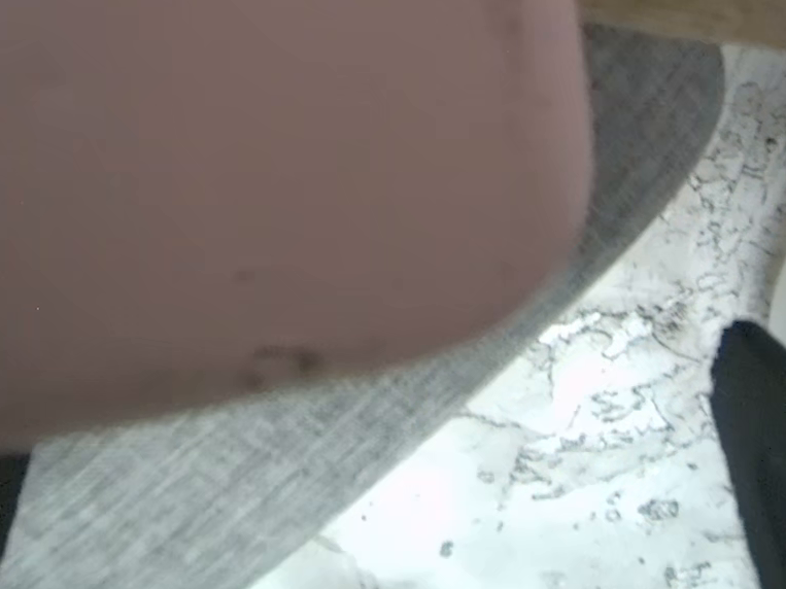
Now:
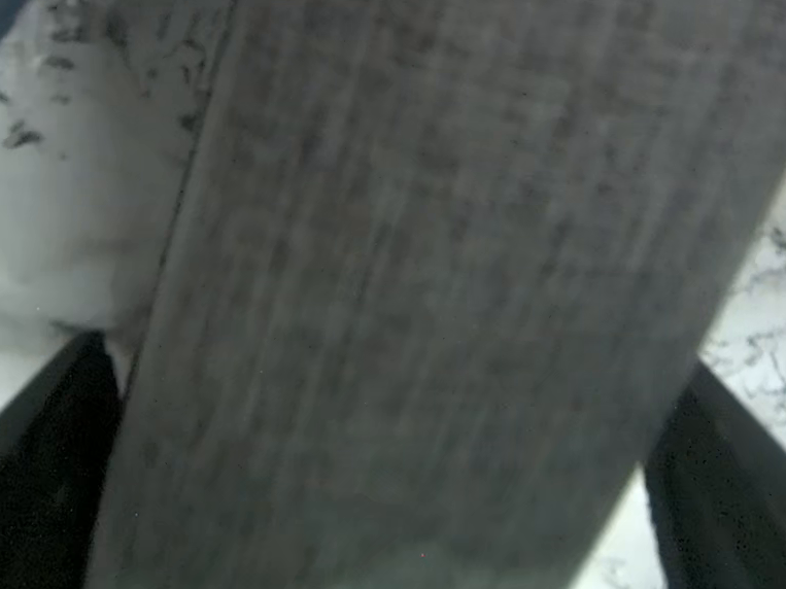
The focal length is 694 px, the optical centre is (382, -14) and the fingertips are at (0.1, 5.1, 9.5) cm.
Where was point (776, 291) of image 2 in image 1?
[647, 352]
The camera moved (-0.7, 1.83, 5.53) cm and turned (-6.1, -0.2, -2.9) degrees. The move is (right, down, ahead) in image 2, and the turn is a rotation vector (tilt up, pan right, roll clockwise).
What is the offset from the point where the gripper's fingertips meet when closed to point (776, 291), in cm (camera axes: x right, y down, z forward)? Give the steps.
Match in image 1: (647, 352)
Lens distortion: small
With the camera's turn undone = (647, 352) rotated by (6.1, 0.2, 2.9) degrees = (621, 275)
Shift in x = 621 − 776 = -155 px
Pixels from centre = 621 − 382 = 239 px
Depth = (focal length × move right − pixels from centre × move ahead) ÷ shift = (694 × (-0.7) − 239 × 5.53) ÷ (-155) = (-485.8 − 1321.67) ÷ (-155) = -1807.47 ÷ (-155) = 11.7 cm
Right of the camera ≈ 6.7 cm
Down from the camera ≈ 4.8 cm
Offset = (right, down, depth) − fingertips = (6.7, 4.8, 11.7) − (0.1, 5.1, 9.5) = (6.6, -0.3, 2.2) cm
Would closing now pinch that exact spot? no
